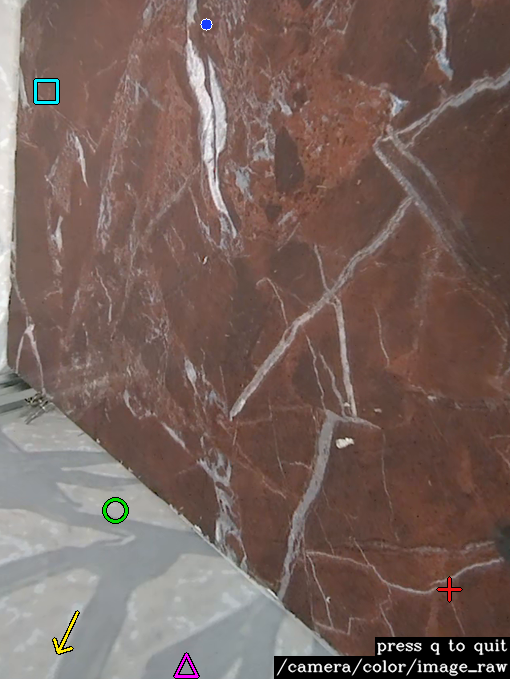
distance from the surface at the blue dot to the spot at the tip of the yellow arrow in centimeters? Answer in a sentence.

distance from the surface at the blue dot to the spot at the tip of the yellow arrow is roughly 33.6 cm

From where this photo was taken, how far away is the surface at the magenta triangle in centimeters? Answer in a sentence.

The distance between the lens and the surface at the magenta triangle is 32.3 cm.

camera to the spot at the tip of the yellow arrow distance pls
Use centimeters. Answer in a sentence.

The camera sees the spot at the tip of the yellow arrow at a depth of 31.5 cm.

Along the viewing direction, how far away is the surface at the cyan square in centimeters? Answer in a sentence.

Seen from the camera, the surface at the cyan square lies at a depth of 33.0 cm.

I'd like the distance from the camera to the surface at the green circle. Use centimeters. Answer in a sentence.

The camera sees the surface at the green circle at a depth of 40.9 cm.

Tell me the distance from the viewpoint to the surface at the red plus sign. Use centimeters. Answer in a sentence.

From the viewpoint of this photo, the surface at the red plus sign is 22.6 cm away.

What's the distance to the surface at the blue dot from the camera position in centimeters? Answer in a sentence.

The depth of the surface at the blue dot is 23.6 cm.

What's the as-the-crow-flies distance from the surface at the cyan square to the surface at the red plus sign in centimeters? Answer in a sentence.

The distance separating the surface at the cyan square and the surface at the red plus sign is roughly 34.1 cm.

